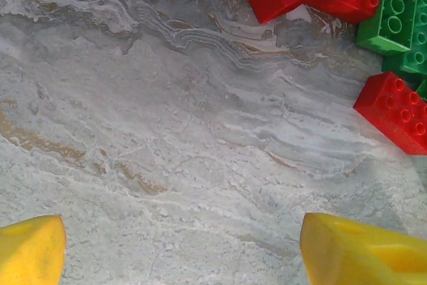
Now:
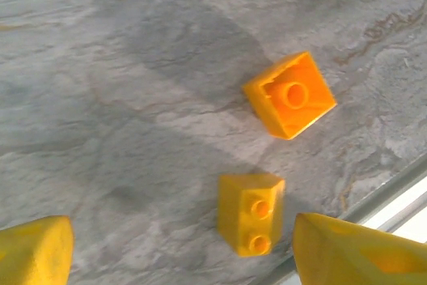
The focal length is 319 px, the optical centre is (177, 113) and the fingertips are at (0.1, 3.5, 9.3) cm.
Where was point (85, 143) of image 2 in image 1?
[294, 257]
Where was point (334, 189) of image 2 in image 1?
out of view
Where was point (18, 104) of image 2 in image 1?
[270, 213]
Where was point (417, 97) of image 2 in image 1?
out of view
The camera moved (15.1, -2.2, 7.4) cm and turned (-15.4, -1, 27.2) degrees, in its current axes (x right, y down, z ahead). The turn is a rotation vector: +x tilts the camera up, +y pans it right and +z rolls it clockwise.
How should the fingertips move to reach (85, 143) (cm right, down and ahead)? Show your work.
In image 1: (294, 257)
Lens distortion: small
With the camera's turn undone = (294, 257) rotated by (15.4, 1, -27.2) degrees = (325, 101)
Parallax in x = 325 − 85 = 240 px
Pixels from centre = 325 − 177 = 148 px
Depth = (focal length × move right − pixels from centre × move ahead) ÷ parallax = (319 × 15.1 − 148 × 7.4) ÷ 240 = (4816.9 − 1095.2) ÷ 240 = 3721.7 ÷ 240 = 15.5 cm
Right of the camera = (x − centre x) × depth ÷ focal length = (85 − 177) × 15.5 ÷ 319 = -4.5 cm
Down from the camera = (y − centre y) × depth ÷ focal length = (143 − 113) × 15.5 ÷ 319 = 1.5 cm
From the fingertips = (right, down, depth) − fingertips = (-4.5, 1.5, 15.5) − (0.1, 3.5, 9.3) = (-4.6, -2.0, 6.2) cm
Between the fingers? no
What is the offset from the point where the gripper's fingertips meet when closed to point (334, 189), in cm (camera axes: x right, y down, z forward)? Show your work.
In image 1: out of view, so can't triangulate
Depth by eye ≈ 18.7 cm
Right of the camera = (x − centre x) × depth ÷ focal length = (334 − 177) × 18.7 ÷ 319 = 9.2 cm
Down from the camera = (y − centre y) × depth ÷ focal length = (189 − 113) × 18.7 ÷ 319 = 4.5 cm
From the fingertips = (right, down, depth) − fingertips = (9.2, 4.5, 18.7) − (0.1, 3.5, 9.3) = (9.1, 1.0, 9.4) cm
Between the fingers? no
